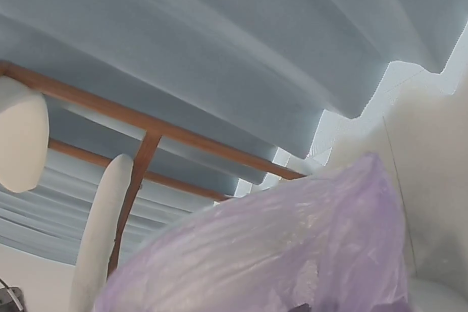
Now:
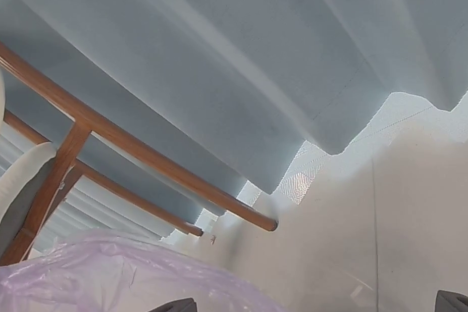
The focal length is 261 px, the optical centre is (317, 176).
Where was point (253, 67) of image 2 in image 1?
[288, 64]
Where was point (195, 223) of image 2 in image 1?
[234, 194]
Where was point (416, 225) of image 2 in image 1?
[425, 161]
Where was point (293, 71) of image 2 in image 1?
[316, 61]
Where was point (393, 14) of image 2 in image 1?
[390, 14]
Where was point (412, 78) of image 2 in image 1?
[407, 52]
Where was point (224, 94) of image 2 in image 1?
[256, 84]
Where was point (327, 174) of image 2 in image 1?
[348, 135]
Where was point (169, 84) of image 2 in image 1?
[212, 85]
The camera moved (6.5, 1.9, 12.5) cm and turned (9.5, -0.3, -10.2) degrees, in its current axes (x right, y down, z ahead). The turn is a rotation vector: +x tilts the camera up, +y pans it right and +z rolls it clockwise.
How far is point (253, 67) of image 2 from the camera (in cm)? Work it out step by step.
In image 1: (288, 64)
Lens distortion: too large to triangulate
Depth by eye ≈ 32.7 cm
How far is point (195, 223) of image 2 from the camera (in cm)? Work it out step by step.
In image 1: (234, 194)
Lens distortion: too large to triangulate
Depth by eye ≈ 74.5 cm
